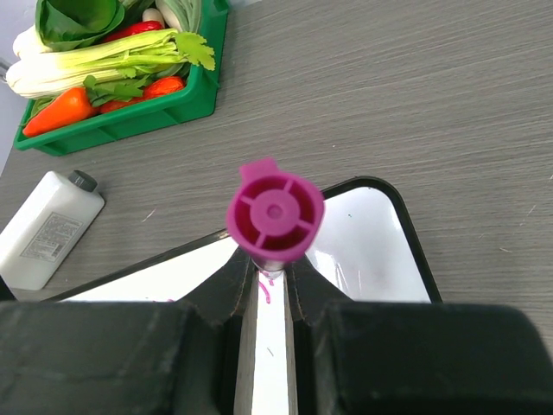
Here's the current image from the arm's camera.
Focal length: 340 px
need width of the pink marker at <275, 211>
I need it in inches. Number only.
0.6

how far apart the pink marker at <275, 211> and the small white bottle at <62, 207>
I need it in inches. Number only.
18.7

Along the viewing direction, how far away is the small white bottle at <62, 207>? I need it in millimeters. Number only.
442

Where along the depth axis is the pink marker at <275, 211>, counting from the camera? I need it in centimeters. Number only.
6.1

